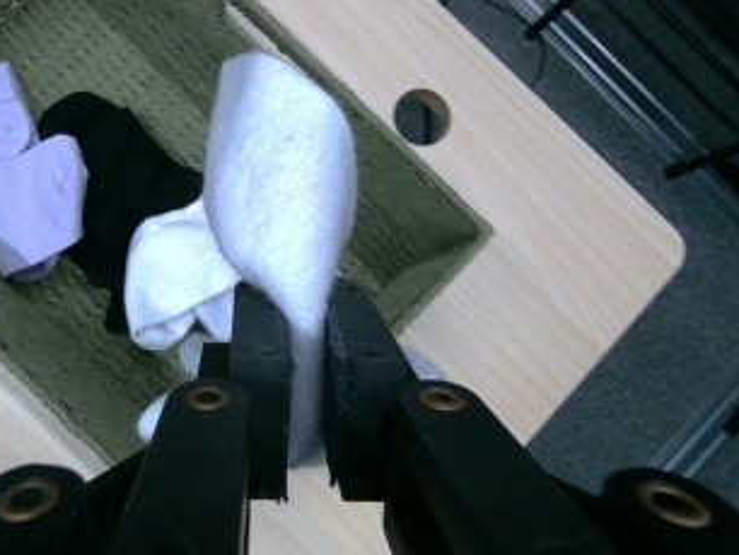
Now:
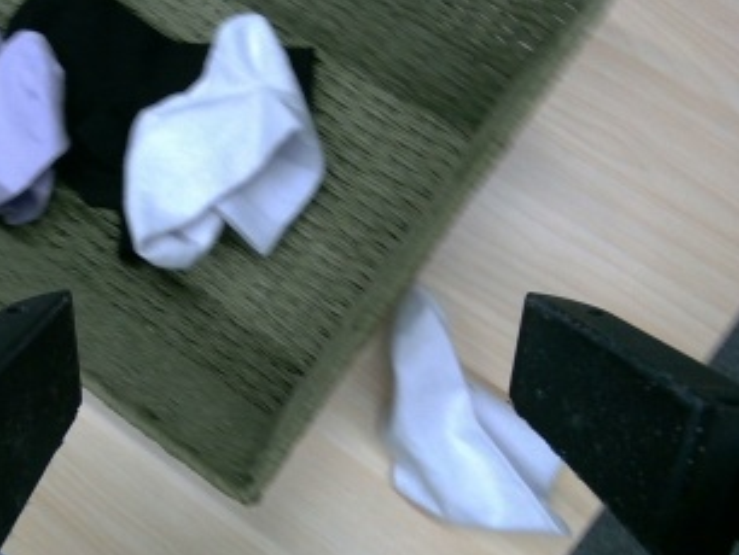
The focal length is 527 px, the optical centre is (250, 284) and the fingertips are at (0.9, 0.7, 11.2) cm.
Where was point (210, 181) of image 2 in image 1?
[193, 289]
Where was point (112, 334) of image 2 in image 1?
[88, 385]
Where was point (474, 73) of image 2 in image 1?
[394, 238]
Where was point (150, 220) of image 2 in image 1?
[144, 312]
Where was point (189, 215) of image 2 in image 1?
[174, 314]
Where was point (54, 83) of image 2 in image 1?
[80, 184]
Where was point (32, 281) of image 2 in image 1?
[26, 329]
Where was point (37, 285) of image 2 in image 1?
[31, 334]
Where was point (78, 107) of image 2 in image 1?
[94, 202]
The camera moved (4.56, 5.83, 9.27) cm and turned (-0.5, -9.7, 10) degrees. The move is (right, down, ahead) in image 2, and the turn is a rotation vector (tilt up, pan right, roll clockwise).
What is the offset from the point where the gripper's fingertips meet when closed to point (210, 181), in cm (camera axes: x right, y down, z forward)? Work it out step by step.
In image 1: (193, 289)
Lens distortion: small
Without the rotation = (193, 289) rotated by (0.5, 9.7, -10) degrees = (283, 286)
Parallax in y = 286 − 181 = 105 px
Pixels from centre = 286 − 284 = 2 px
Depth = (focal length × move down − pixels from centre × move ahead) ÷ parallax = (527 × 5.83 − 2 × 9.27) ÷ 105 = (3072.41 − 18.54) ÷ 105 = 3053.87 ÷ 105 = 29.1 cm
Right of the camera = (x − centre x) × depth ÷ focal length = (210 − 250) × 29.1 ÷ 527 = -2.2 cm
Down from the camera = (y − centre y) × depth ÷ focal length = (181 − 284) × 29.1 ÷ 527 = -5.7 cm
From the fingertips = (right, down, depth) − fingertips = (-2.2, -5.7, 29.1) − (0.9, 0.7, 11.2) = (-3.1, -6.4, 17.9) cm
If I closed now, would that point be between the fingertips? no
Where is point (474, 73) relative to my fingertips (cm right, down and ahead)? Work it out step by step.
In image 1: (394, 238)
Lens distortion: small
Without the rotation = (394, 238) rotated by (0.5, 9.7, -10) degrees = (484, 196)
Parallax in y = 196 − 73 = 123 px
Pixels from centre = 196 − 284 = -88 px
Depth = (focal length × move down − pixels from centre × move ahead) ÷ parallax = (527 × 5.83 − (-88) × 9.27) ÷ 123 = (3072.41 − (-815.76)) ÷ 123 = 3888.17 ÷ 123 = 31.6 cm
Right of the camera ≈ 13.6 cm
Down from the camera ≈ -12.8 cm
From the fingertips = (right, down, depth) − fingertips = (13.6, -12.8, 31.6) − (0.9, 0.7, 11.2) = (12.7, -13.5, 20.4) cm
If I closed now, would that point be between the fingertips? no
